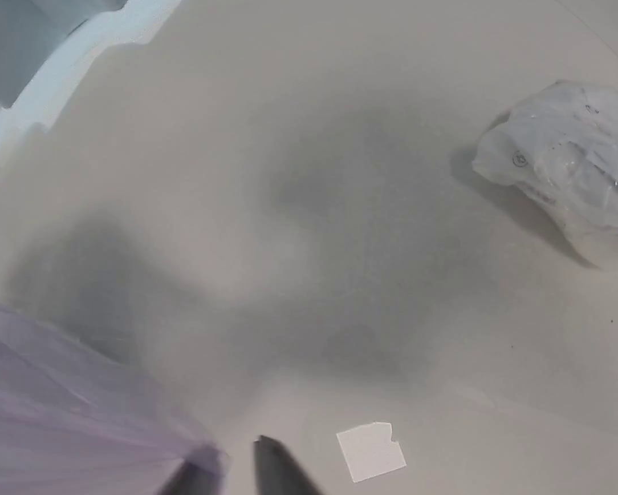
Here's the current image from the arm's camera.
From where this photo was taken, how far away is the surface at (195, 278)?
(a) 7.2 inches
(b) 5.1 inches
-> (a) 7.2 inches
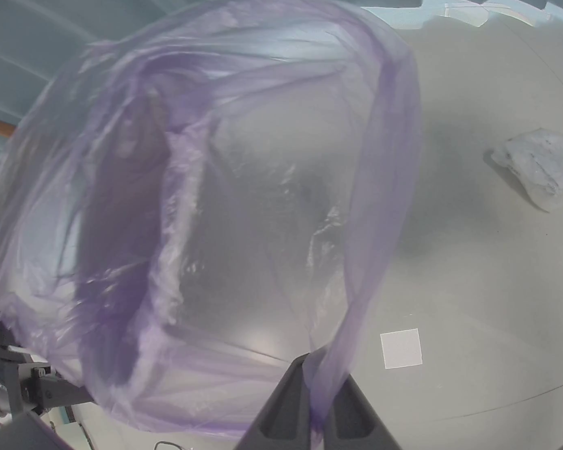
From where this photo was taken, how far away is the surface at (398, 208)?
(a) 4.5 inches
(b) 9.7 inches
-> (b) 9.7 inches
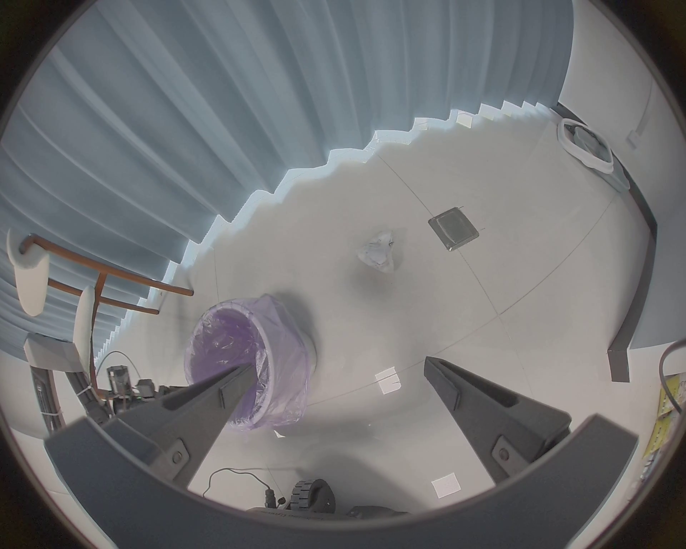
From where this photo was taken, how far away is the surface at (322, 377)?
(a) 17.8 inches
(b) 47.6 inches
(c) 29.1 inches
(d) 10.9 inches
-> (a) 17.8 inches
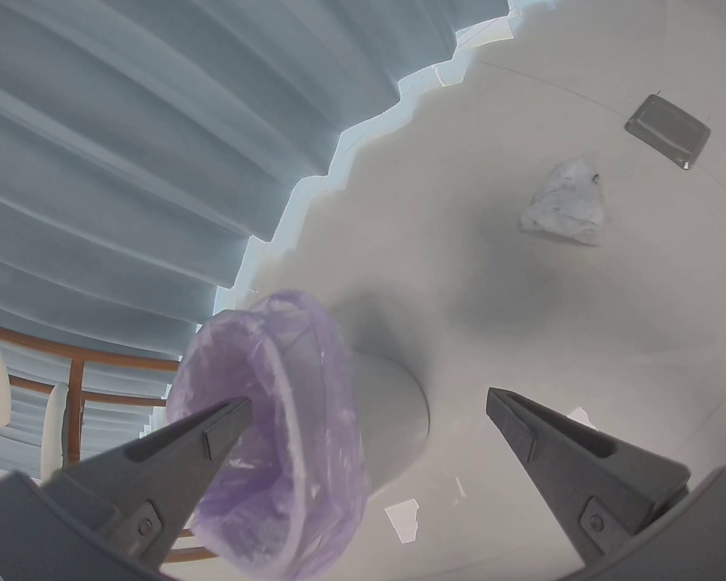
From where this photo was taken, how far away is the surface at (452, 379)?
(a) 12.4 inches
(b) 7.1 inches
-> (a) 12.4 inches
